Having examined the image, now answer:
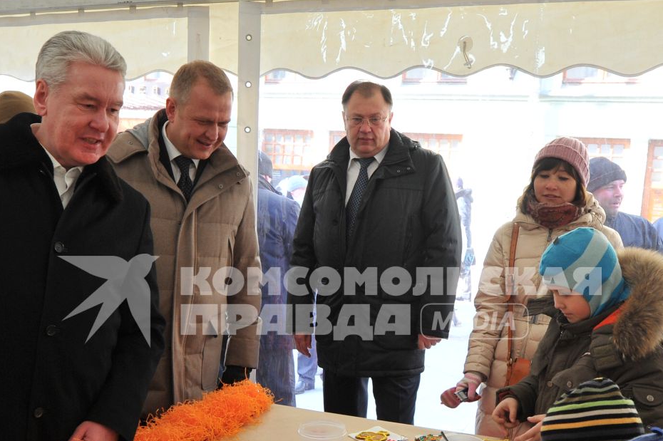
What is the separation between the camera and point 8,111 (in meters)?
3.09

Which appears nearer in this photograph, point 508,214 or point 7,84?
point 508,214

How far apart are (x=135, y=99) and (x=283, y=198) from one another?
1672 millimetres

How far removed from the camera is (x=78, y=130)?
1.88m

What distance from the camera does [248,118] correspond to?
14.8ft

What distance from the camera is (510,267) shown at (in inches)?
127

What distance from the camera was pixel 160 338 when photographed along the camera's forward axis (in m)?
2.16

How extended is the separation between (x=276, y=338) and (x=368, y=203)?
1353mm

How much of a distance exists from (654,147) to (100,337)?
321 cm

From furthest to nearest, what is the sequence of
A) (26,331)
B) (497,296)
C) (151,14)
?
1. (151,14)
2. (497,296)
3. (26,331)

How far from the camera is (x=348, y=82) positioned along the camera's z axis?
4990 mm

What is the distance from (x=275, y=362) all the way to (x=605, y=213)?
2.08m

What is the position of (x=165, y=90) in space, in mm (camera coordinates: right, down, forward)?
(-1180, -907, 5387)

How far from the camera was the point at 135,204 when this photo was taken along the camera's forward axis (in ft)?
6.95

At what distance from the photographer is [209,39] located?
15.2 ft

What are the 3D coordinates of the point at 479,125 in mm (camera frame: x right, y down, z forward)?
(862, -546, 4433)

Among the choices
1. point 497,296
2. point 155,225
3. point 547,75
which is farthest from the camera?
point 547,75

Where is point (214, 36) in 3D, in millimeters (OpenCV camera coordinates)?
(-709, -1093, 4628)

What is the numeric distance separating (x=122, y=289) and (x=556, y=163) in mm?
1915

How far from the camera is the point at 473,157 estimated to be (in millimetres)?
4499

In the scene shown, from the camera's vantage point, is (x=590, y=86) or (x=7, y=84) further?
(x=7, y=84)

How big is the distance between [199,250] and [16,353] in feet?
3.15

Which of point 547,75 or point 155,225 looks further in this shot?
point 547,75
